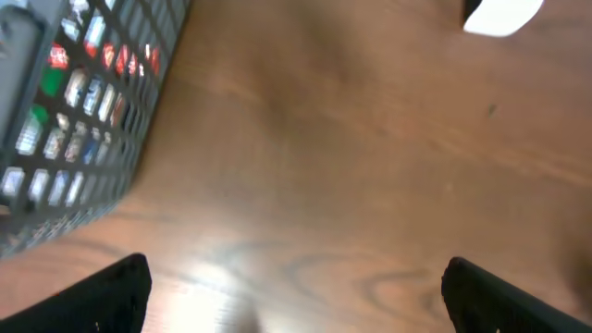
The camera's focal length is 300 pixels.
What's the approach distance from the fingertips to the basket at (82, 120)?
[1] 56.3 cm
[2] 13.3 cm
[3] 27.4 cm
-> 2
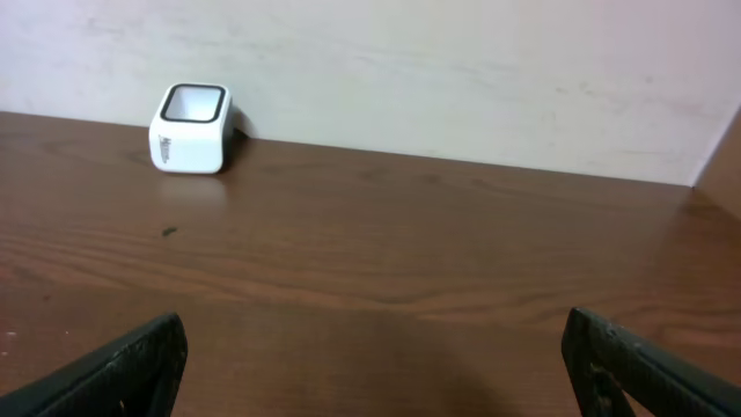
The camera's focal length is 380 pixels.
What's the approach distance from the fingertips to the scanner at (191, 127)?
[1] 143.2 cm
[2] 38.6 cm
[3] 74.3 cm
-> 2
